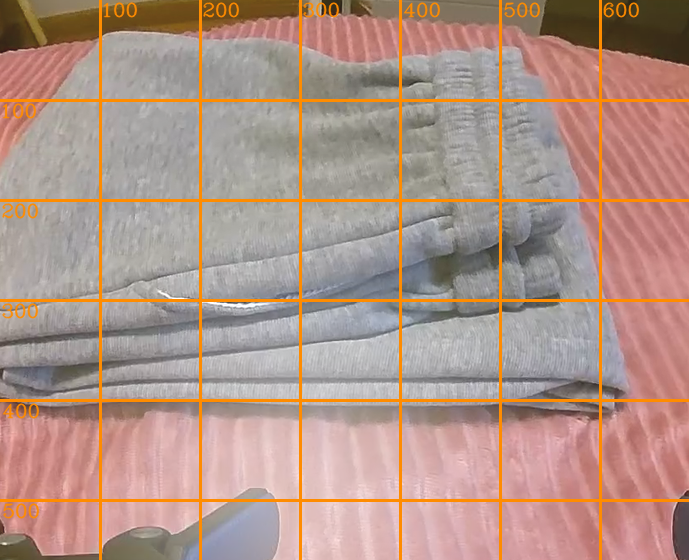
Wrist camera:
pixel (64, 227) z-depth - 290 millimetres.
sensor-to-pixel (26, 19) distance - 1880 millimetres.
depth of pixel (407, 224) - 262 millimetres.
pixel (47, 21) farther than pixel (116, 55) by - 1553 millimetres.
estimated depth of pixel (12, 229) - 295 millimetres.
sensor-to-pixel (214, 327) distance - 259 millimetres.
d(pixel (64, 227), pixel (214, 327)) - 103 millimetres.
